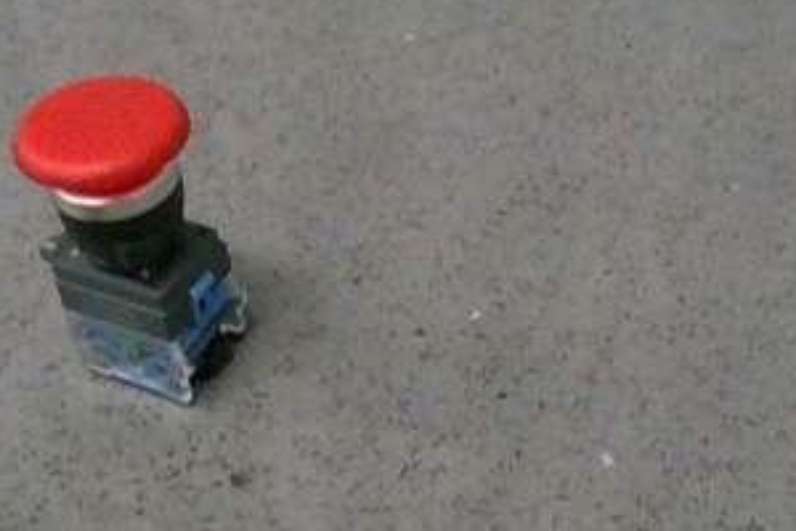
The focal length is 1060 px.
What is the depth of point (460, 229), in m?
0.328
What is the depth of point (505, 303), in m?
0.305
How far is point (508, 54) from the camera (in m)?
0.397
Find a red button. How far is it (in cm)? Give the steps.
Position in the image: (99, 136)
Endpoints: (14, 136), (187, 136)
Apparent size = 187 - 14 = 173 px
Physical size ≈ 3.7 cm
Distance from the camera = focal length × physical size / apparent size = 1060 × 3.7 / 173 = 22.7 cm
